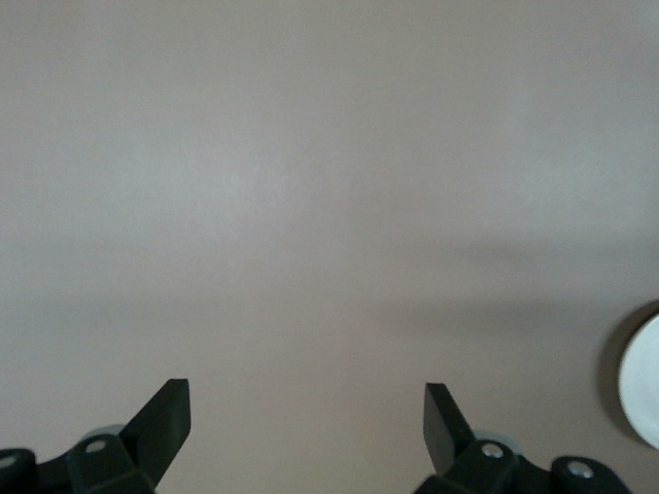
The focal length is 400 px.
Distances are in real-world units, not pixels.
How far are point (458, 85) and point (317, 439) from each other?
477 millimetres

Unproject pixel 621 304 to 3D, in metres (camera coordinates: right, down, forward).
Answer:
(0.352, 0.064, 0.482)

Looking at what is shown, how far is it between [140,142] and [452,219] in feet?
1.310

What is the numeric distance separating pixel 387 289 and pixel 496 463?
15.72 inches

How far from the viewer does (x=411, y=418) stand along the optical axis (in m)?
0.511

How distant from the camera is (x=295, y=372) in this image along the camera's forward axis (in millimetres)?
515

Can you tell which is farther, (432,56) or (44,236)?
(44,236)

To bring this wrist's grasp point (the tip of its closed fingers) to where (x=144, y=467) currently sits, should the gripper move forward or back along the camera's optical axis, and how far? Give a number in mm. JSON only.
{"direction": "back", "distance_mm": 47}

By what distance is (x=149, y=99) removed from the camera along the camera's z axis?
0.492 m

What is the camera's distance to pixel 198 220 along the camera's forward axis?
50.3 centimetres

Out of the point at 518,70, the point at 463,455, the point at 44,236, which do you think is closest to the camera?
the point at 463,455

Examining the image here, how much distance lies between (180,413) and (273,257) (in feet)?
1.187

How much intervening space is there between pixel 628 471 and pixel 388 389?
0.318 m

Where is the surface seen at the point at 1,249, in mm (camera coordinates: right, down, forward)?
(-437, -2, 522)

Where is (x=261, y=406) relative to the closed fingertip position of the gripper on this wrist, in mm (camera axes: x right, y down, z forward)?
(-84, 141, 358)

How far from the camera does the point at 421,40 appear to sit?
0.466 m

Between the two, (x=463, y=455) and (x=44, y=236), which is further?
(x=44, y=236)

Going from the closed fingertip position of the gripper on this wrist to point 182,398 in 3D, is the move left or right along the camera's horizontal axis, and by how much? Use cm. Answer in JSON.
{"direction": "left", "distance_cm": 4.4}

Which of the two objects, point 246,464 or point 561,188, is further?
point 246,464

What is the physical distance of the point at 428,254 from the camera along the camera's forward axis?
490 mm

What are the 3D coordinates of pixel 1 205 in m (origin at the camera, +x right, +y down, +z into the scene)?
(-0.432, -0.060, 0.516)

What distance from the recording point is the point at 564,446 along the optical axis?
503 millimetres

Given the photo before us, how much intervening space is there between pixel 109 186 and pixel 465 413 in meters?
0.539

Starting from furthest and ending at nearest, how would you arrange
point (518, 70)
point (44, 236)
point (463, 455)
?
point (44, 236) > point (518, 70) > point (463, 455)

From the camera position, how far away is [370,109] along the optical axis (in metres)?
0.478

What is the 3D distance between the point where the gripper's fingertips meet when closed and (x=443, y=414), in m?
0.061

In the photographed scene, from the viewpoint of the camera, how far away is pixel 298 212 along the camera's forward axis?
495 millimetres
